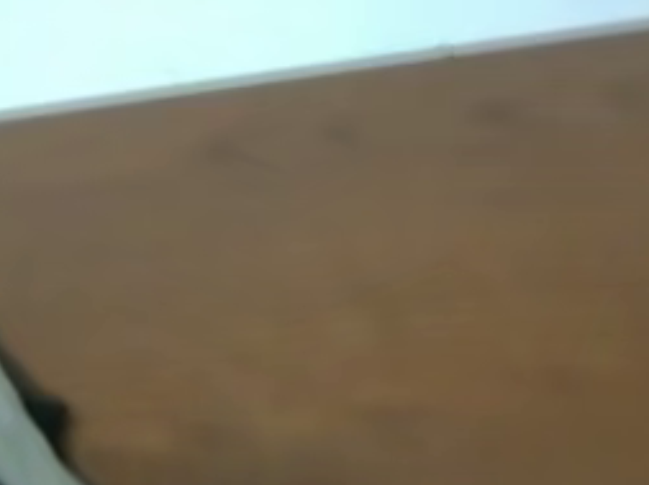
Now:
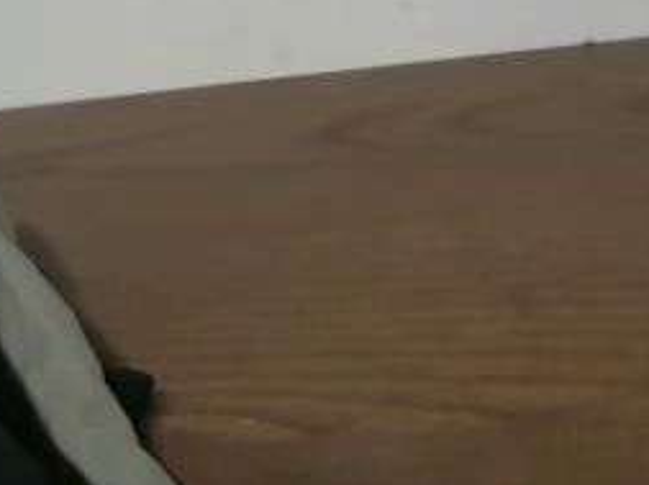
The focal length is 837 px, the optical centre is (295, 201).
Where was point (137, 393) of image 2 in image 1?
[53, 417]
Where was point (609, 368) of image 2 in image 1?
[453, 362]
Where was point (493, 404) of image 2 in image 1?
[359, 400]
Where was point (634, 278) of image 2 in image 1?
[477, 280]
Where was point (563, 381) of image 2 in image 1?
[416, 376]
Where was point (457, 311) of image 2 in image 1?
[329, 318]
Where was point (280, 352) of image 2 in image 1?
[178, 365]
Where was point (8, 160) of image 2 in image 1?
out of view
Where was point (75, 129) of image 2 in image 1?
out of view
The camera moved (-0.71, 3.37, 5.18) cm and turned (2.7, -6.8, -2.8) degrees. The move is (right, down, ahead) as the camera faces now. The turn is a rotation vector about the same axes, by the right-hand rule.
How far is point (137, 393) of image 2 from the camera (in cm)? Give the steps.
Same point in image 1: (53, 417)
Lens distortion: small
Corrected for the turn = (53, 417) rotated by (-2.7, 6.8, 2.8) degrees = (144, 443)
Parallax in y = 443 - 393 = 50 px
Pixels from centre = 443 - 201 = 242 px
Depth = (focal length * move down - pixels from centre * move ahead) / parallax = (837 * 3.37 - 242 * 5.18) / 50 = (2820.69 - 1253.56) / 50 = 1567.13 / 50 = 31.3 cm
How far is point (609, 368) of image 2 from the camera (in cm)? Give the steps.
Same point in image 1: (453, 362)
Lens distortion: small
Corrected for the turn = (453, 362) rotated by (-2.7, 6.8, 2.8) degrees = (552, 419)
Parallax in x = 552 - 609 = -57 px
Pixels from centre = 552 - 295 = 257 px
Depth = (focal length * move right - pixels from centre * move ahead) / parallax = (837 * (-0.71) - 257 * 5.18) / (-57) = (-594.27 - 1331.26) / (-57) = -1925.53 / (-57) = 33.8 cm
